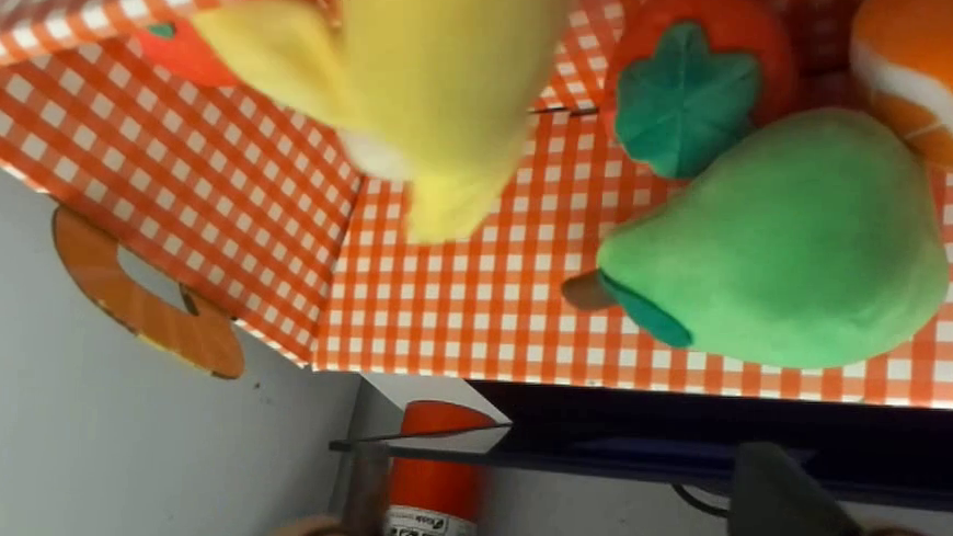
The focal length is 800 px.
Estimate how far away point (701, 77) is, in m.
0.20
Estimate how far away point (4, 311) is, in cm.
45.7
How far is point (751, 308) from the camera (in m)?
0.19
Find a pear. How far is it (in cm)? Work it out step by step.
Position in the image: (780, 272)
Edge pixels: (716, 160), (855, 361)
Apparent span = sqrt((855 - 716)^2 + (361 - 160)^2) = 244 px
True span: about 5.9 cm
Distance = focal length * true span / apparent span = 800 * 5.9 / 244 = 19.3 cm
